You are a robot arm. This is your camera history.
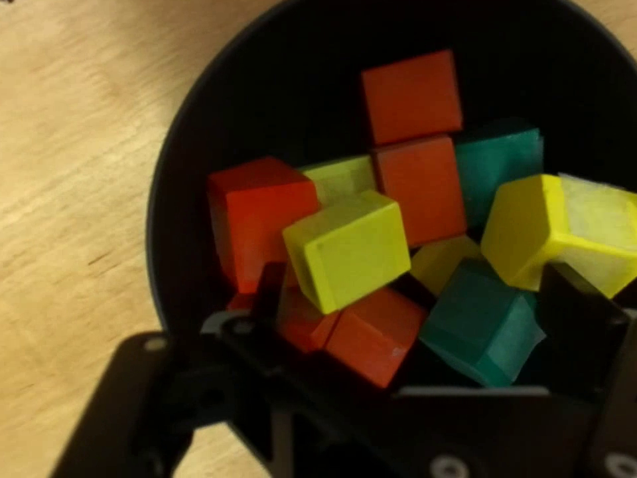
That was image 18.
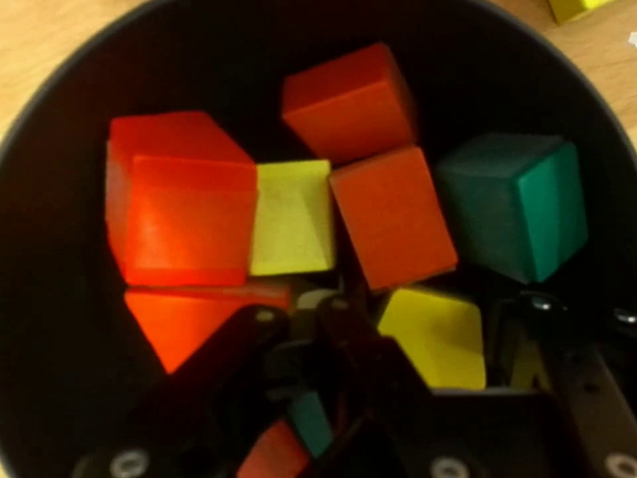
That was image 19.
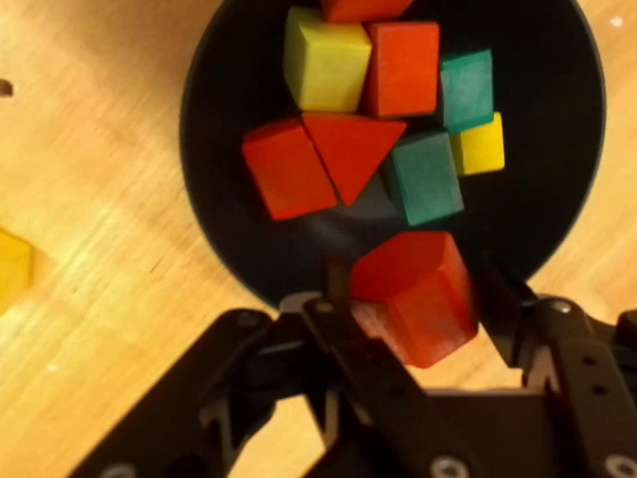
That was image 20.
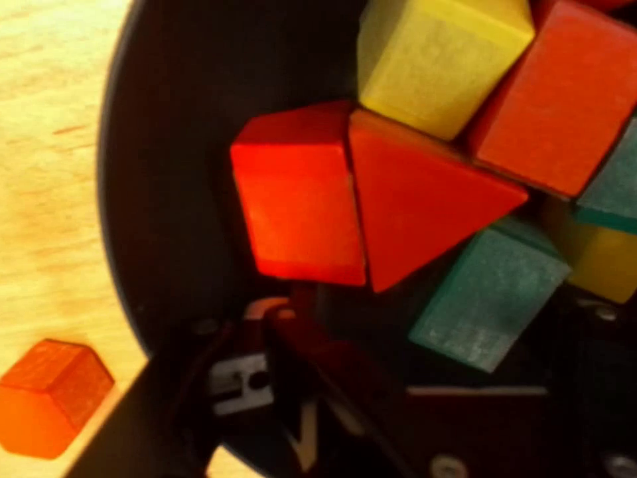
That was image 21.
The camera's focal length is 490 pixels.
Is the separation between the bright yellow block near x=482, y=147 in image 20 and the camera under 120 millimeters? No.
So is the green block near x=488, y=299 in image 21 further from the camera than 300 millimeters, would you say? No.
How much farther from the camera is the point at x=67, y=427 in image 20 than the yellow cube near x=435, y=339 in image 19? 166 millimeters.
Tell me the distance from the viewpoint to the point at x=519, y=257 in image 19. 131 millimeters.
